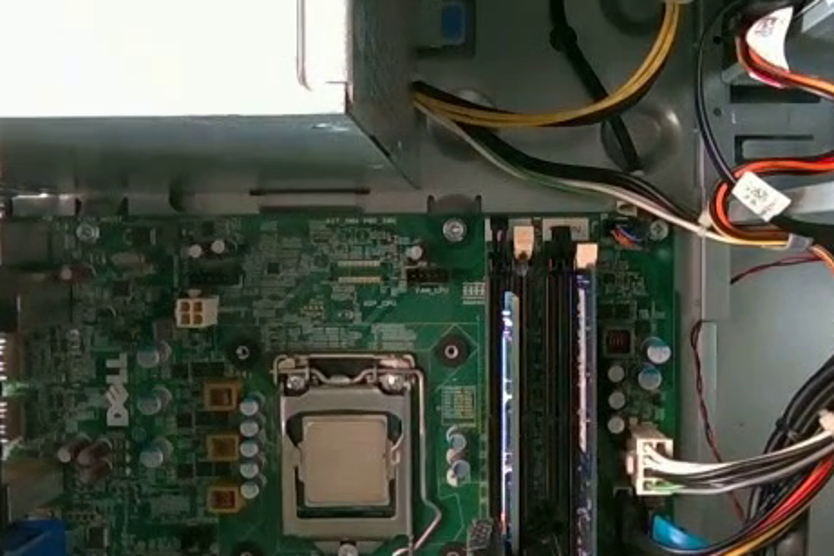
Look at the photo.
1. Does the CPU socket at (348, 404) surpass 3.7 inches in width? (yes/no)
no
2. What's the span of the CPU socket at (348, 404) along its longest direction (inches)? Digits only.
2.6
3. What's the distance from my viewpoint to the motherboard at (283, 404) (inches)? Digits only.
9.9
